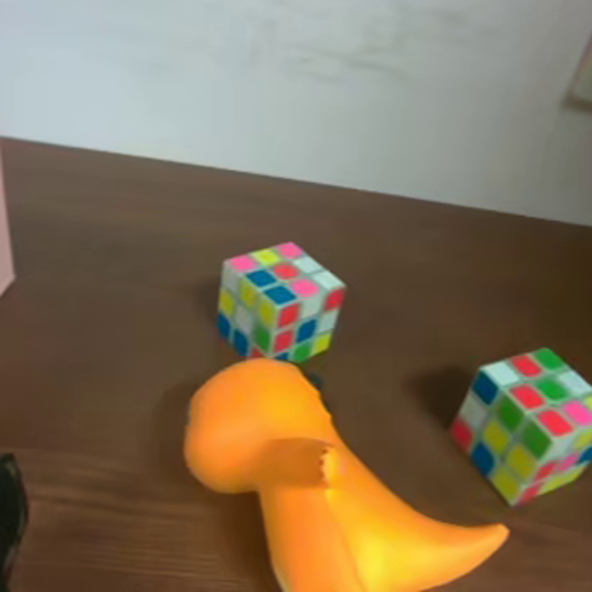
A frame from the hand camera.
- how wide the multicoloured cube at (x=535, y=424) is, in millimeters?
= 83
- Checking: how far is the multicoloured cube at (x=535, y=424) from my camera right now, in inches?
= 11.2
